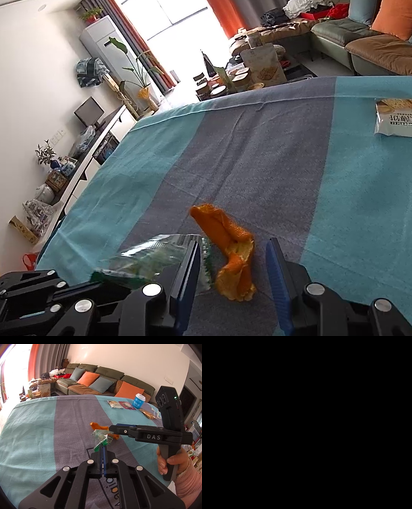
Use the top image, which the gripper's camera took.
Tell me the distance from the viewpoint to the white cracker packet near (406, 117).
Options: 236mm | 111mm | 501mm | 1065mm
111mm
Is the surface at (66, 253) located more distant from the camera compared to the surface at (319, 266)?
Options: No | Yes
Yes
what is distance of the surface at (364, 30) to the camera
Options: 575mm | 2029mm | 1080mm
1080mm
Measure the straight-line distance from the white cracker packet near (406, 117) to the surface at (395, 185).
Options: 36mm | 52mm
52mm
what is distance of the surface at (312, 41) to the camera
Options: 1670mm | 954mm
1670mm
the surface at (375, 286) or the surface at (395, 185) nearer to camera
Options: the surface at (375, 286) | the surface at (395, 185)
the surface at (375, 286)
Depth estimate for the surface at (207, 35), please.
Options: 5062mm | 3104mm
3104mm
